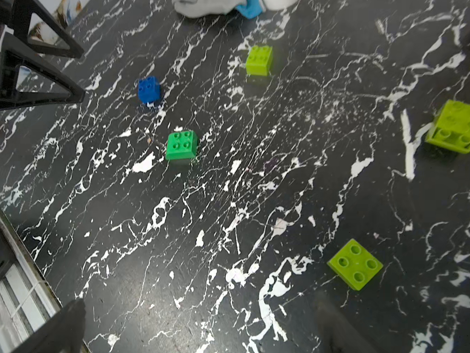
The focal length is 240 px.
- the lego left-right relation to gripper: Left.
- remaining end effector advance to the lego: 10.3 inches.
